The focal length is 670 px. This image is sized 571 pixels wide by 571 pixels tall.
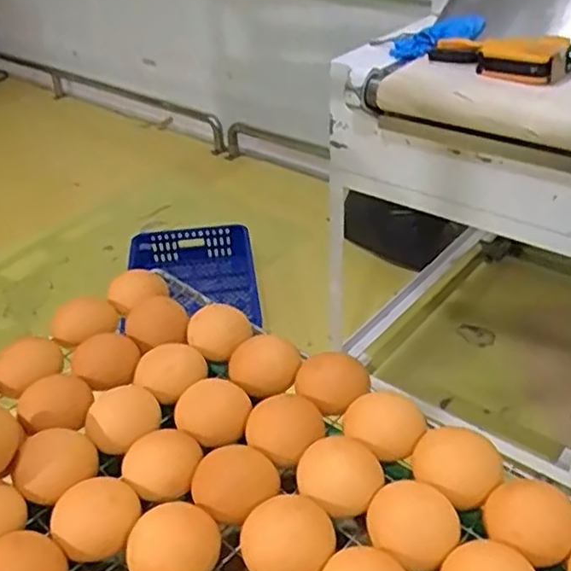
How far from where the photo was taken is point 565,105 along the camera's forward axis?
107.7 centimetres

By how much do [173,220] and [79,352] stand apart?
6.672 feet

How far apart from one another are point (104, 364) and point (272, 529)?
295 millimetres

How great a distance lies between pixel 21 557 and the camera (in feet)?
1.898

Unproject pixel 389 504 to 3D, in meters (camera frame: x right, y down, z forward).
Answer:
(0.094, 0.198, 0.611)

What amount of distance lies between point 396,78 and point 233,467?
2.673 ft

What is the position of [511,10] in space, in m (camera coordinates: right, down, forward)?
(0.479, -0.582, 1.413)

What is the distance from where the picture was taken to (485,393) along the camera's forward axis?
194.8 cm

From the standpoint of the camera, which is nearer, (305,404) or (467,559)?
(467,559)

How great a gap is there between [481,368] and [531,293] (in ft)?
1.107

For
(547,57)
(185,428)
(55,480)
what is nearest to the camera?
(55,480)

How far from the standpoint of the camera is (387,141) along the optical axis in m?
1.316

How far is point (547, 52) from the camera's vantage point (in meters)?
1.115

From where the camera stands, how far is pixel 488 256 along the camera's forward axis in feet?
7.600

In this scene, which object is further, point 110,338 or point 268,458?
point 110,338

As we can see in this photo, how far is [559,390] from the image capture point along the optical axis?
1.851 meters

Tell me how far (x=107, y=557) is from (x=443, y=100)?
2.902 ft

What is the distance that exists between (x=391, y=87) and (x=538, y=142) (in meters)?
0.272

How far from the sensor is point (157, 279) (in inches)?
36.00

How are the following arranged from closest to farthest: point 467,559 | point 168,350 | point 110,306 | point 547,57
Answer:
point 467,559, point 168,350, point 110,306, point 547,57

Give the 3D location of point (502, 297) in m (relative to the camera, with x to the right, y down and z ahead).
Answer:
(0.702, 0.038, 2.188)

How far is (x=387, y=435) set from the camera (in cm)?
68.1
